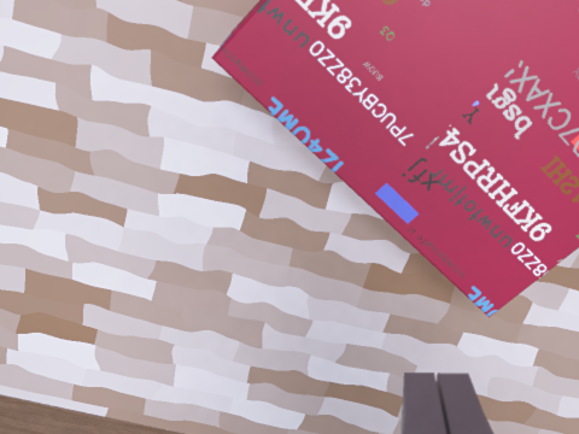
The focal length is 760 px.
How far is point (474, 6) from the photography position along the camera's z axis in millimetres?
208

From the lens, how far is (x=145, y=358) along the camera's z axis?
0.320m

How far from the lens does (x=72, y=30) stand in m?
0.266

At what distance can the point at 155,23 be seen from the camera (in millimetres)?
262

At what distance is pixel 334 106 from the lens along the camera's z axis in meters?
0.222

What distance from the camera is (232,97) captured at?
0.887 feet

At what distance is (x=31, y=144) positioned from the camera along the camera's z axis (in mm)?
284

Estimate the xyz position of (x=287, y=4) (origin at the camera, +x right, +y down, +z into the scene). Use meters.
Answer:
(0.000, -0.059, 0.212)

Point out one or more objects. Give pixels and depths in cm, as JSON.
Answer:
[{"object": "box", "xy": [508, 77], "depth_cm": 21.5}]

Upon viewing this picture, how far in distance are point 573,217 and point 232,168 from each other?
0.122 metres

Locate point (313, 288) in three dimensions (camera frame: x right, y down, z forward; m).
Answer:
(0.009, 0.029, 0.299)

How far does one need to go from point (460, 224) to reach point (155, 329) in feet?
0.464

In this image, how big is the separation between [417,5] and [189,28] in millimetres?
87

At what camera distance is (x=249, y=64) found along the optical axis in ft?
0.720
